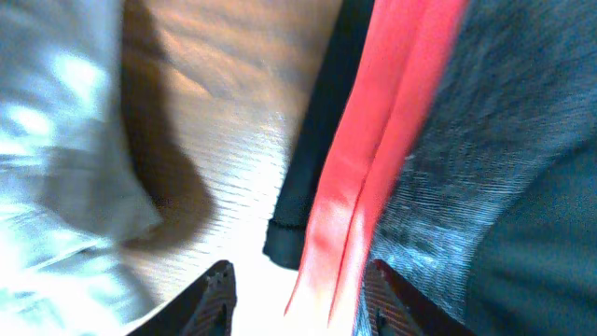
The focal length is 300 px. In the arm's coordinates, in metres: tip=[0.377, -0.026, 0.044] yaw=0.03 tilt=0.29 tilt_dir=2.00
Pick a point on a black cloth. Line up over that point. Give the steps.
Black cloth: pixel (284, 241)
Going straight down, the gripper lands at: (308, 232)
Offset right in the image ≈ -0.012 m
Offset up in the image ≈ -0.012 m
Image right, in the arm's axes = (cos(yaw), sin(yaw)) = (cos(0.03), sin(0.03)) = (1.000, 0.030)
Image up, in the arm's axes = (-sin(yaw), cos(yaw)) = (-0.030, 1.000)
Move = offset right × image right + offset up × image up = -0.012 × (1.000, 0.030) + (-0.012) × (-0.030, 1.000) = (-0.012, -0.012) m
New position = tip + move = (0.377, -0.026) + (-0.012, -0.012) = (0.365, -0.038) m
Length of the move = √((-0.012)² + (-0.012)²) = 0.017 m
Lined up before the move (within 0.02 m)? 0.017 < 0.02, so yes
